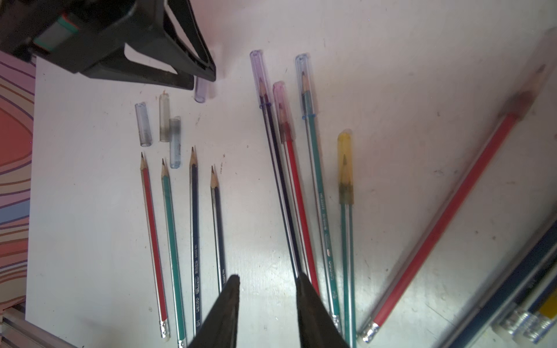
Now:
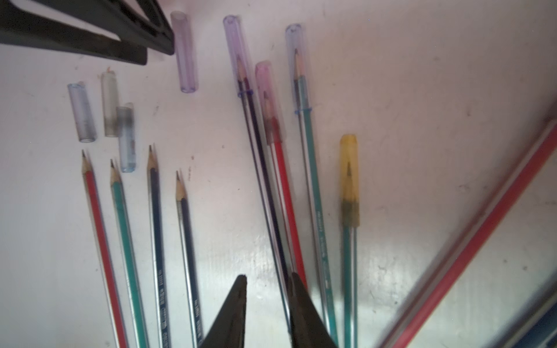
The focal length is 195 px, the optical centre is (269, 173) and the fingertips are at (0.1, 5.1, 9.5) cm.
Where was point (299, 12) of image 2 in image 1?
[305, 45]
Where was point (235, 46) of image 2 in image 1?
[258, 72]
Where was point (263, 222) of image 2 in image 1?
[277, 204]
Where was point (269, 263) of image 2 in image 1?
[282, 237]
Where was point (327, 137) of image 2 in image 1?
[327, 136]
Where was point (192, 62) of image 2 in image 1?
[226, 84]
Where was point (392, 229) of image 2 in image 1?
[381, 207]
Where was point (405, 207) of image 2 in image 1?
[390, 189]
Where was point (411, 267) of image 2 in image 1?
[398, 239]
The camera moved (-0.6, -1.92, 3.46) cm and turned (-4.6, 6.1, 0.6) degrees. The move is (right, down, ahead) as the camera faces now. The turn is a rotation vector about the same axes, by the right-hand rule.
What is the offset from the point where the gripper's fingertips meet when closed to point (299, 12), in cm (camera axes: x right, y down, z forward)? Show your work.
Same point in image 1: (305, 45)
Lens distortion: small
Without the rotation = (305, 45) rotated by (4.6, -6.1, -0.6) degrees = (284, 23)
Disparity in x = 284 - 299 = -15 px
Pixels from centre = 284 - 269 = 15 px
Depth = (focal length · move right - pixels from centre · move ahead) / disparity = (195 · (-0.6) - 15 · 3.46) / (-15) = (-117 - 51.9) / (-15) = -168.9 / (-15) = 11.3 cm
Right of the camera ≈ 1.8 cm
Down from the camera ≈ -8.8 cm
From the fingertips = (right, down, depth) - fingertips = (1.8, -8.8, 11.3) - (0.1, 5.1, 9.5) = (1.7, -13.9, 1.8) cm
Between the fingers? no
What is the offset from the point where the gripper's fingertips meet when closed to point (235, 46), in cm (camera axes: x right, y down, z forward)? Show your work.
Same point in image 1: (258, 72)
Lens distortion: small
Without the rotation = (258, 72) rotated by (4.6, -6.1, -0.6) degrees = (235, 50)
Disparity in y = 50 - 46 = 4 px, too small to triangulate
Depth ≈ 13.1 cm
Right of the camera ≈ -2.2 cm
Down from the camera ≈ -8.0 cm
From the fingertips = (right, down, depth) - fingertips = (-2.2, -8.0, 13.1) - (0.1, 5.1, 9.5) = (-2.3, -13.1, 3.6) cm
Between the fingers? no
